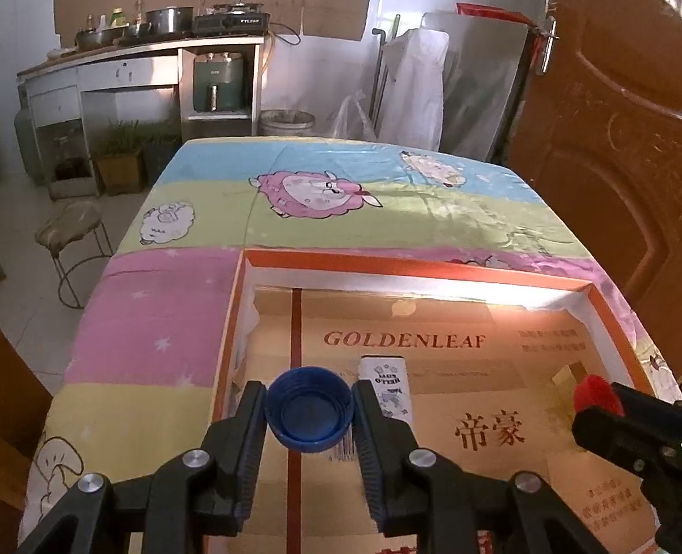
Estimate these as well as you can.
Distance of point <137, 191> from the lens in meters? 1.506m.
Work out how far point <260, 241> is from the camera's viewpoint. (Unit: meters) 0.287m.
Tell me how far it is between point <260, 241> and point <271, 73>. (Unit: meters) 1.752m.
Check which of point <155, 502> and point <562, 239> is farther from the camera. Point <562, 239>.
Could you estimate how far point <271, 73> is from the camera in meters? 1.648m.
